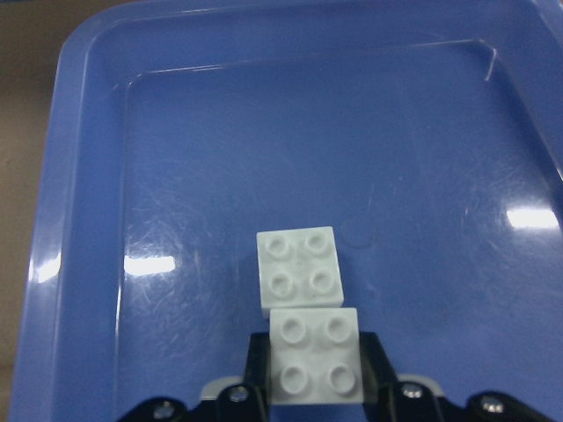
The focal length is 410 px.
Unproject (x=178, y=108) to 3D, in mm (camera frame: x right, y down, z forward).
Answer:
(-60, -55, 226)

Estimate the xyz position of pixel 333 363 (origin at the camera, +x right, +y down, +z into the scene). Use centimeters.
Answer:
(1.6, 5.4, 14.2)

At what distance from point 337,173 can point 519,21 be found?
0.138 meters

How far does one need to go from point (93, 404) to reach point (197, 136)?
0.132 m

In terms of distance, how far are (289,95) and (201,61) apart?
5.6 centimetres

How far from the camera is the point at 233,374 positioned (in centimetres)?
16.3

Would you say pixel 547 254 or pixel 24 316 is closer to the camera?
pixel 24 316

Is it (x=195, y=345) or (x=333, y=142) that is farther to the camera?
(x=333, y=142)

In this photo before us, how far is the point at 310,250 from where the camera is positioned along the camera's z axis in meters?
0.165

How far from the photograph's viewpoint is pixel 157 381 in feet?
0.532

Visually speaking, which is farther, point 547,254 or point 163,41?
point 163,41

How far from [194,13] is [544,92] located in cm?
19.0

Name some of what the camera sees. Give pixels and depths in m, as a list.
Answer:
- blue tray (88, 220): 0.178 m

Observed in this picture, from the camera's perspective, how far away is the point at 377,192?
0.200 m

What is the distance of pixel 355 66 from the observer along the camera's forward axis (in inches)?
9.41

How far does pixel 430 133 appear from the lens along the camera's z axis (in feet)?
0.710

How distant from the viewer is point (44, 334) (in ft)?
0.475

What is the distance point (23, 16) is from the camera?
0.264 metres
